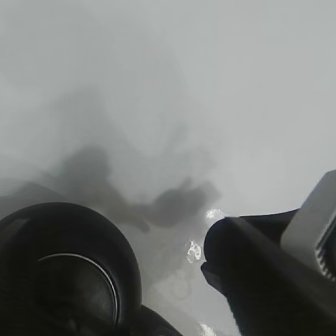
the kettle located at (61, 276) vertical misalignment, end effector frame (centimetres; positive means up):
-9
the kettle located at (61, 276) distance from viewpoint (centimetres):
24
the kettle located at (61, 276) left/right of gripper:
left
